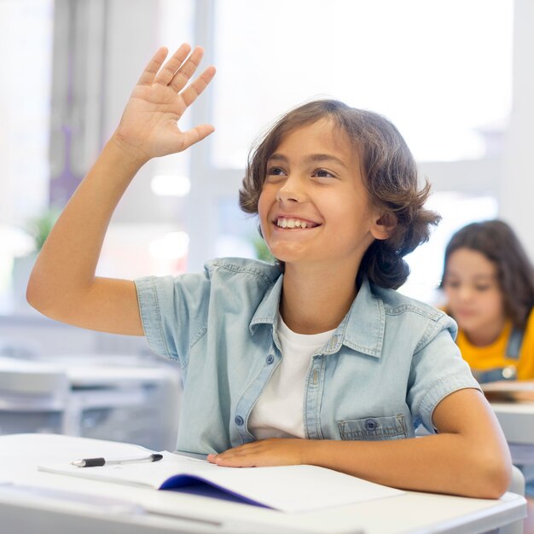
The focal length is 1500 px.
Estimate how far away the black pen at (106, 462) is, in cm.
160.8
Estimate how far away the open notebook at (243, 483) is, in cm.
151.8
